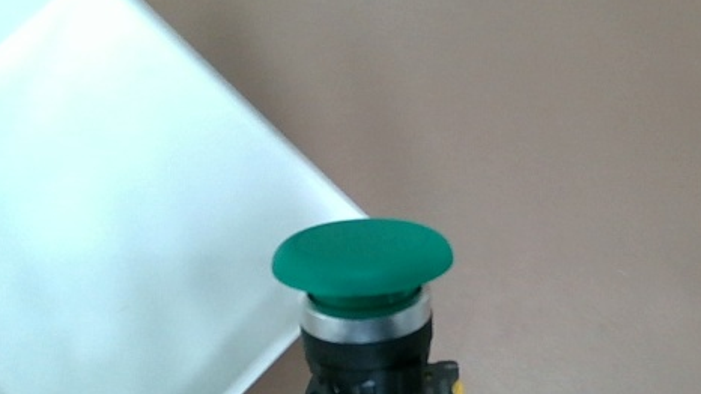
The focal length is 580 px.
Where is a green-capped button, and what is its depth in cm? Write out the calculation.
Location: (363, 268)
Edge pixels: (273, 267), (449, 267)
Size in pixels = 449 - 273 = 176 px
True size ≈ 3.8 cm
Distance from the camera = focal length · true size / size in pixels = 580 · 3.8 / 176 = 12.5 cm
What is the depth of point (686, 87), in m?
0.44
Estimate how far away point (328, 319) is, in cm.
12.1
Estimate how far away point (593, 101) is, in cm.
43.3
